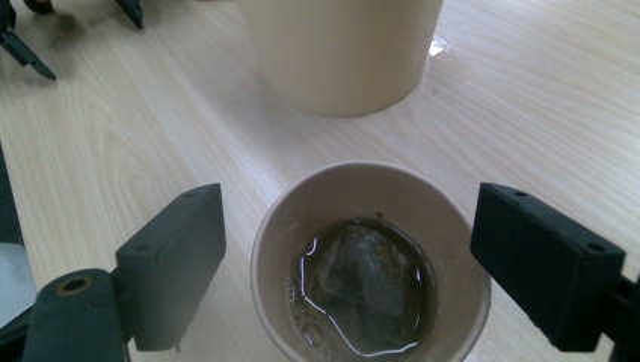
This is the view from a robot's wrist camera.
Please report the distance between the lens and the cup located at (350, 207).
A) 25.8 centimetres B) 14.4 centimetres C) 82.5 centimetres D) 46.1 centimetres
B
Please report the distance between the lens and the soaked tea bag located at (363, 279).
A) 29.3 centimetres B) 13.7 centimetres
B
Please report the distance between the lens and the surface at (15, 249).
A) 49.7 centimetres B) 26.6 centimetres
B
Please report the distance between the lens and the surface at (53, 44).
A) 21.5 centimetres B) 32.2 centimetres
B
